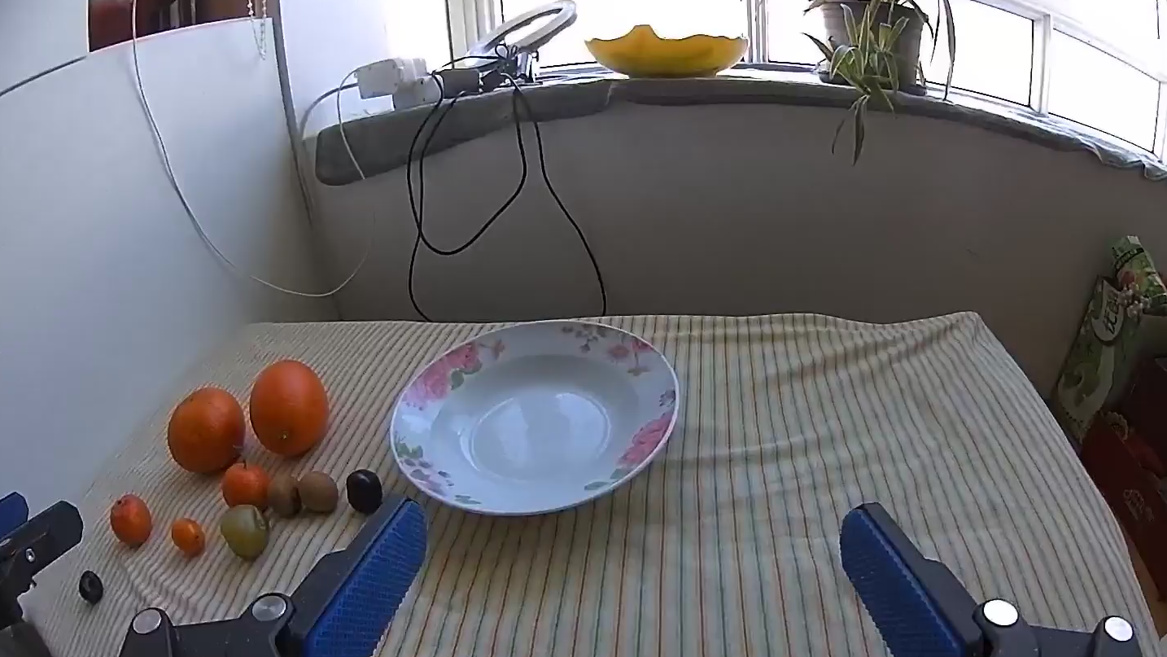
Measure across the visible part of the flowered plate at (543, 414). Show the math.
Physical span ≈ 17.1 cm
Edges: (394, 453), (677, 382)
Apparent span = √((677 - 394)² + (453 - 382)²) = 292 px
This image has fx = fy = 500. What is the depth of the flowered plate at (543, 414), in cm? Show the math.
Depth = focal length × physical span / apparent span = 500 × 17.1 / 292 = 29.3 cm
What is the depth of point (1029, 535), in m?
0.200
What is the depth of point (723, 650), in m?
0.186
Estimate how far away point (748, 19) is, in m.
1.007
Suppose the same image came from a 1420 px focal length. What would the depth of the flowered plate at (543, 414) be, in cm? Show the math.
Depth = focal length × physical span / apparent span = 1420 × 17.1 / 292 = 83.2 cm
